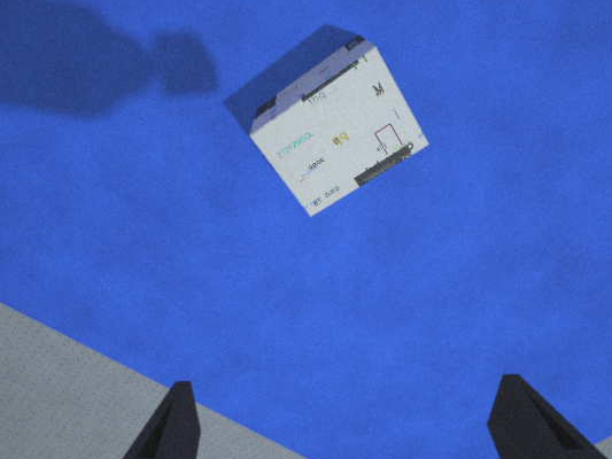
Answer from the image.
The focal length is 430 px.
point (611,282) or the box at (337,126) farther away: point (611,282)
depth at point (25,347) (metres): 1.426
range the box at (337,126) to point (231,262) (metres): 0.184
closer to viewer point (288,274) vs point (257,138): point (257,138)
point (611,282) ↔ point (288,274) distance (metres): 0.312
